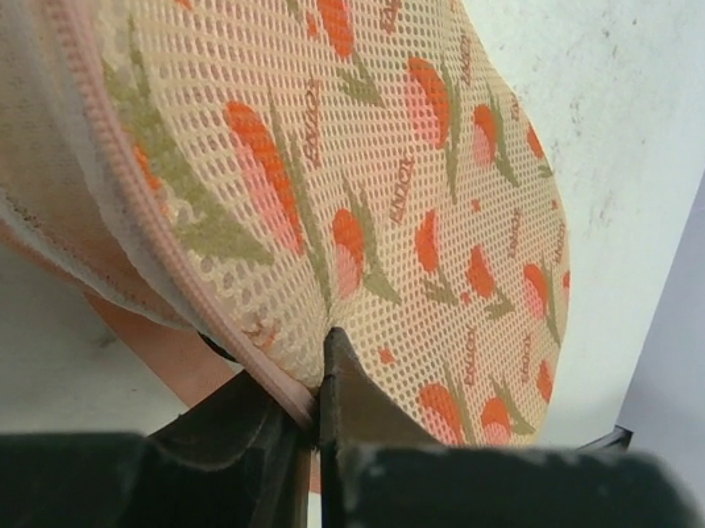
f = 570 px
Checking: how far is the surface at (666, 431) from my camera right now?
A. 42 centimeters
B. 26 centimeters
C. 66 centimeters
C
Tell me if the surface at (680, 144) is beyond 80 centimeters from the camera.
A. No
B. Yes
A
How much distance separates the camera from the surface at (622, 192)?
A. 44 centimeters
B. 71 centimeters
A
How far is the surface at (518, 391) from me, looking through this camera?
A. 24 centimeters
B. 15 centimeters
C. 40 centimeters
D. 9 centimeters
A
